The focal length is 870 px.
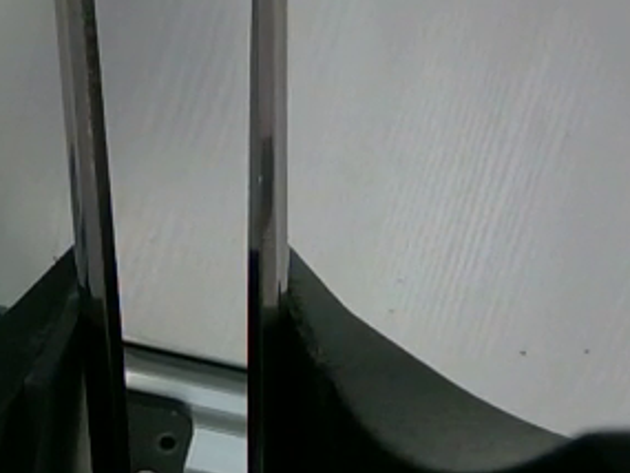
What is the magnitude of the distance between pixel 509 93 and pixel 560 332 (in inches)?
4.28

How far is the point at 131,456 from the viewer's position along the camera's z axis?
0.37 m

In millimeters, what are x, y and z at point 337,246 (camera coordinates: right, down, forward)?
(8, 4, 368)

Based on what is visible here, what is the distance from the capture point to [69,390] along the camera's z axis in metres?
0.09

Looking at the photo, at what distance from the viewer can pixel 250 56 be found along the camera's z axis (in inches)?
13.25

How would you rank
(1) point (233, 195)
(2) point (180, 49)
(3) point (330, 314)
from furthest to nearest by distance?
(1) point (233, 195) > (2) point (180, 49) > (3) point (330, 314)

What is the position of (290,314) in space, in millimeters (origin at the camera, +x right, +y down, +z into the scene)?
(-3, 10, 111)

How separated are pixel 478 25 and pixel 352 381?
0.938 feet

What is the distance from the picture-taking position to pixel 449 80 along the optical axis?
356 mm

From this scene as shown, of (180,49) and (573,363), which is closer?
(180,49)

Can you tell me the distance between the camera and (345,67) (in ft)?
1.14

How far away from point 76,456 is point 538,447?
0.07 m

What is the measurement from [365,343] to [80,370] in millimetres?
33

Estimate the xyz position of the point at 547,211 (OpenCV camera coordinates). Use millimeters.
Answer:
(95, -12, 381)

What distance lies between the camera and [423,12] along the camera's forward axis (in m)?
0.35

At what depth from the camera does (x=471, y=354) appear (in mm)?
394

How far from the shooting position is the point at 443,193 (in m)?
0.37

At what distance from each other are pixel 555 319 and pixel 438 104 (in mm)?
110

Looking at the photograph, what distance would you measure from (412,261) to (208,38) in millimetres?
127

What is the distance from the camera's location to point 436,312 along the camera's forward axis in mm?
386

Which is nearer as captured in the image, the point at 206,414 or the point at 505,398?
the point at 206,414

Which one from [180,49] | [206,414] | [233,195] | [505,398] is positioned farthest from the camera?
[505,398]
